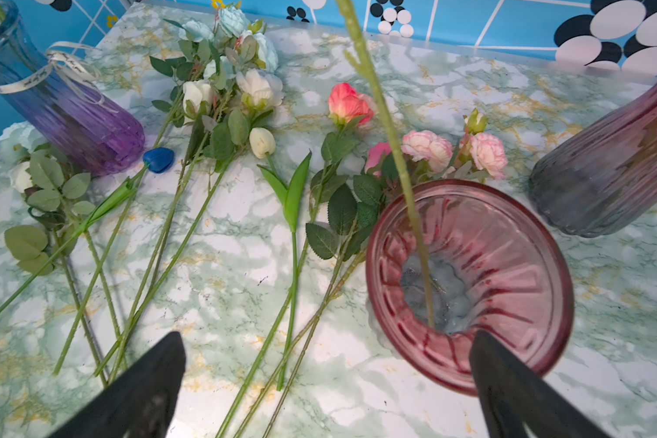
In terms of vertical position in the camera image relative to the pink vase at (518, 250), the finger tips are further down.
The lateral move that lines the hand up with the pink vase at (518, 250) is 11cm right.
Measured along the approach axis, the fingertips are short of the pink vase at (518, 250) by 7cm.
